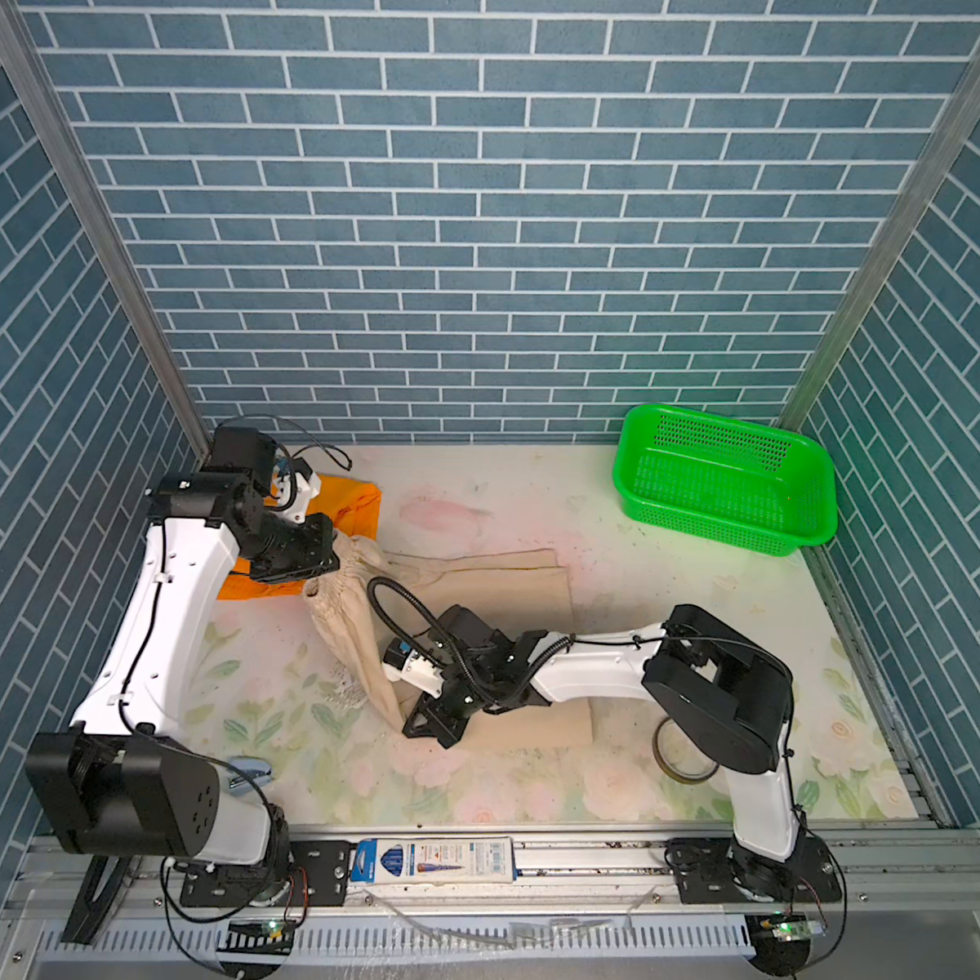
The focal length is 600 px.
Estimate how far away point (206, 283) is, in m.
1.01
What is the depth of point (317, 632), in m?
0.76
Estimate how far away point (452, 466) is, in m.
1.23
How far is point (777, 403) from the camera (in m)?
1.21
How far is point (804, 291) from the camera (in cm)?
102.2
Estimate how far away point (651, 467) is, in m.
1.21
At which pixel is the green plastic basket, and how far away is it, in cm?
(743, 485), 118.0 cm
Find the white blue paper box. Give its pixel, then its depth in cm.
(374, 860), 75.3 cm
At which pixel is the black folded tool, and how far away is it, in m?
(88, 915), 0.704 m
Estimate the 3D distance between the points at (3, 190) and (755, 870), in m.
1.20
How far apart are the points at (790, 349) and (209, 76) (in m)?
1.03
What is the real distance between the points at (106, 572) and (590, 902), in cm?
84.3
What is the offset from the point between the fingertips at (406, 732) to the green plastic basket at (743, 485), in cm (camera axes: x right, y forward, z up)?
62.8, 32.4, 35.9
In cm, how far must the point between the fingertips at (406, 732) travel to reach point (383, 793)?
8.3
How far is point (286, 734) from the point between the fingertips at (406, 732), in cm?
17.6
